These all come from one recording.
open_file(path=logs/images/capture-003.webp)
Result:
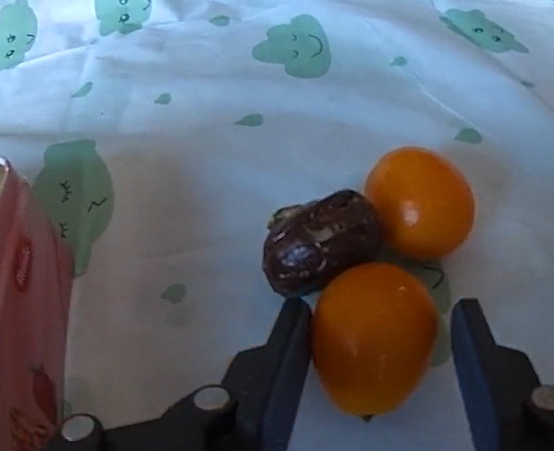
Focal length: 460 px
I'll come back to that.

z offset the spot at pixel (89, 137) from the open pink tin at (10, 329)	3.8 in
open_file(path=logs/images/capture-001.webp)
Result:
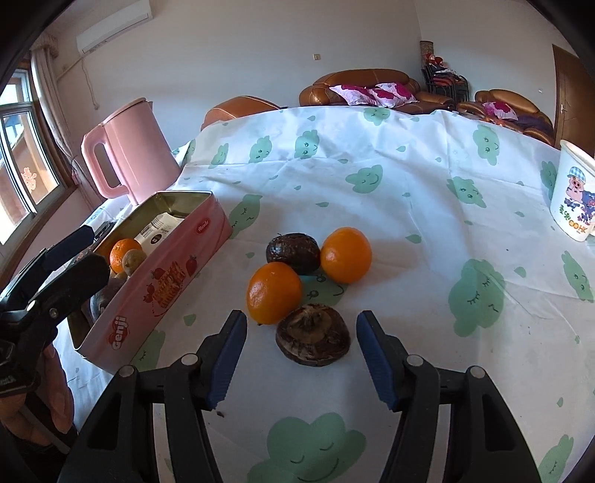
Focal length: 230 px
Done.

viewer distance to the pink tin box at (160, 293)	6.6 in
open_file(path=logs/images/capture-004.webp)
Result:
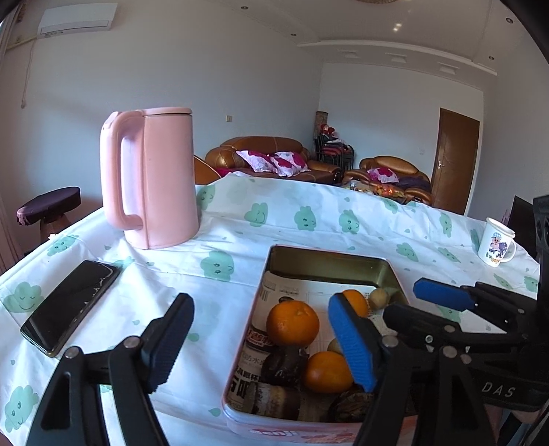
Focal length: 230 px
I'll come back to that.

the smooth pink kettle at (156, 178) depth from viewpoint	11.3 in
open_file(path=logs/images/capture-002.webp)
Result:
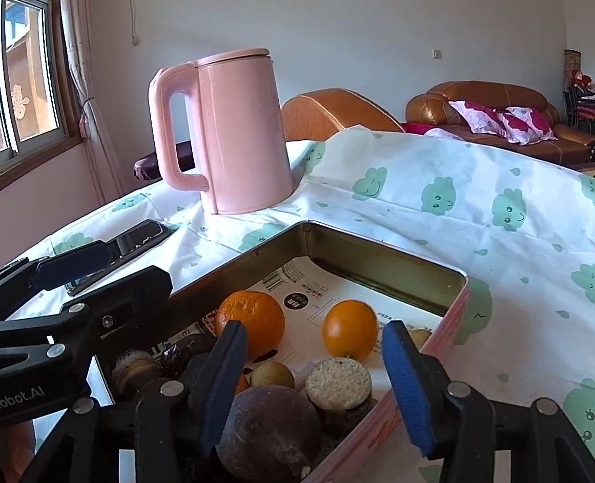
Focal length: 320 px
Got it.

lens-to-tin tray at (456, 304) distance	6.0 in
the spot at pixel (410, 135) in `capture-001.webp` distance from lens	10.3 in
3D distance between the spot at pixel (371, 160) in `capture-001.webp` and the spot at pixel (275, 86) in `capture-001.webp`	99.5 in
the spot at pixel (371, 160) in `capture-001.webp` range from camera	11.1 in
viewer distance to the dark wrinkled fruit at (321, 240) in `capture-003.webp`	4.8 in
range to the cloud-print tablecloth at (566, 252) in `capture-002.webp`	9.4 in
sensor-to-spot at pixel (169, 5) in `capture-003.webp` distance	11.0 in
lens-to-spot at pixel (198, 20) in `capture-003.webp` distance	10.8 in
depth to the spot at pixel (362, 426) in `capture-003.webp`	4.6 in
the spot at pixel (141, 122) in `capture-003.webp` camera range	8.2 in
